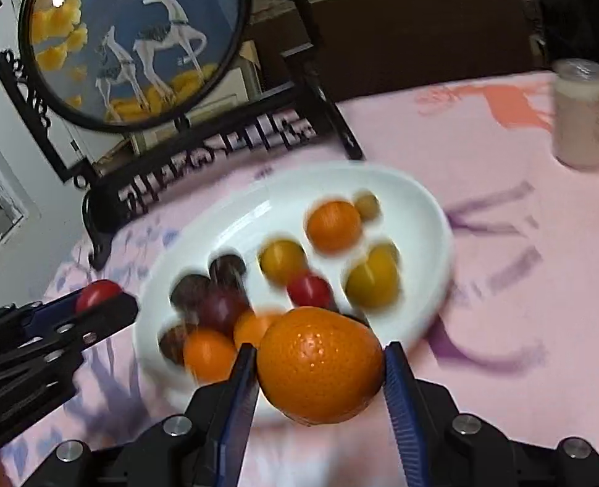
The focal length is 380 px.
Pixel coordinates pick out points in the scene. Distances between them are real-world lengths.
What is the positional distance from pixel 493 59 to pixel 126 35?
0.938 metres

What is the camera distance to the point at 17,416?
10.1 cm

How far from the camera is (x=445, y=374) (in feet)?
0.656

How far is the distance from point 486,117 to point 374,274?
0.966 ft

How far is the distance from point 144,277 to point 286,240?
20.6cm

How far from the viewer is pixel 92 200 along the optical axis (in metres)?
0.488

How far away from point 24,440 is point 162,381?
0.230m

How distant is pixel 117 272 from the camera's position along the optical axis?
0.447 metres

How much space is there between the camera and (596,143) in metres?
0.249

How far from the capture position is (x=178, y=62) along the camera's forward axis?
0.413 m

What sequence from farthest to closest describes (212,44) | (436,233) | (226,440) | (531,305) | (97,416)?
(212,44), (97,416), (436,233), (531,305), (226,440)

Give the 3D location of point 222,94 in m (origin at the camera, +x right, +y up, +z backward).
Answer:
(-0.266, 0.505, -1.209)

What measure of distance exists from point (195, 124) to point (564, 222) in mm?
427

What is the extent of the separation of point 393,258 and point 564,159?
0.203m

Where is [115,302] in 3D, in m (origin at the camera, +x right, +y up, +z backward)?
(-0.099, -0.030, -0.185)

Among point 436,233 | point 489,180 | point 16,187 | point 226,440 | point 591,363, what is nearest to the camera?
point 226,440

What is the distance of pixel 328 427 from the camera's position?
20.1 centimetres

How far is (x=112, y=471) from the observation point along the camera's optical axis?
0.064 m

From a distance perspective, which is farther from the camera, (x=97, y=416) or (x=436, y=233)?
(x=97, y=416)

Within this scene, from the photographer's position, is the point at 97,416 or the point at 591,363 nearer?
the point at 591,363

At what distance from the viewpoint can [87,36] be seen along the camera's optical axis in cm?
36.8

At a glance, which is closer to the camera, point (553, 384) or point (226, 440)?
point (226, 440)

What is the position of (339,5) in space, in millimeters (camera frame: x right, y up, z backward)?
(107, 698, -955)
